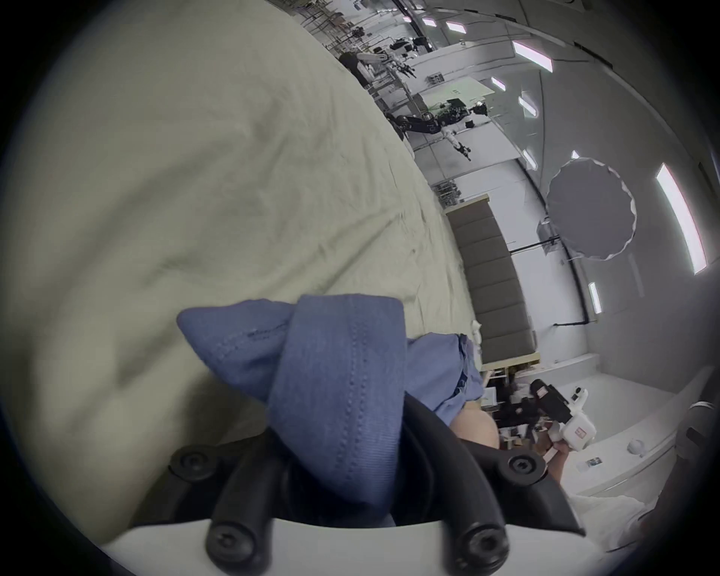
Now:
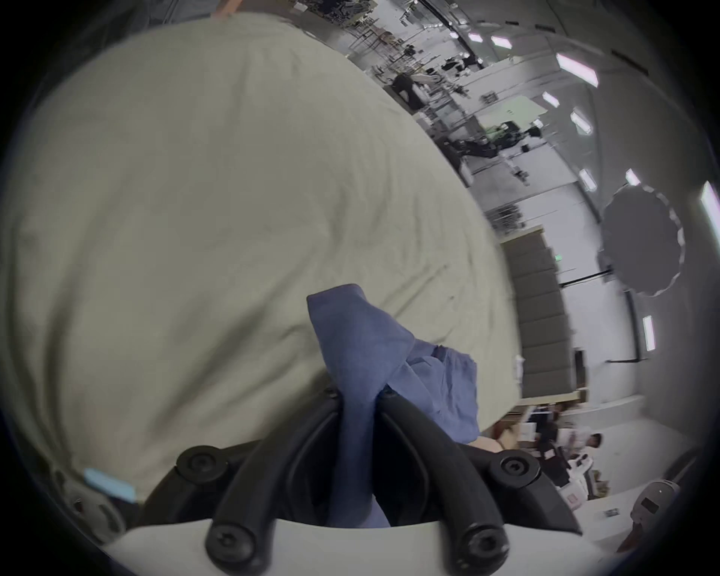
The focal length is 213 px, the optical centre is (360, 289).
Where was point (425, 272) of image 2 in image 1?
[382, 214]
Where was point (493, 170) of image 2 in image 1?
[435, 147]
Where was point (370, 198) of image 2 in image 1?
[312, 120]
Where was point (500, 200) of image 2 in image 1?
[442, 174]
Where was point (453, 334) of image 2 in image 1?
[421, 292]
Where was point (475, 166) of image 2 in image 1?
[416, 143]
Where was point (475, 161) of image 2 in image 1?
[417, 138]
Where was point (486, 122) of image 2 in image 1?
[430, 100]
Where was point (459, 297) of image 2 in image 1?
[420, 252]
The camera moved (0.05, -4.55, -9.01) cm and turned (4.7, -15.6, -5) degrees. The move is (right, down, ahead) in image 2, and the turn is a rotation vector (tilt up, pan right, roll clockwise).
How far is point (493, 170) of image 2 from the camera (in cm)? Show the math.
Same point in image 1: (435, 147)
Lens distortion: too large to triangulate
Depth ≈ 271.4 cm
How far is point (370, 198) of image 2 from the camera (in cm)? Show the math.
Same point in image 1: (312, 120)
Lens distortion: too large to triangulate
Depth ≈ 30.5 cm
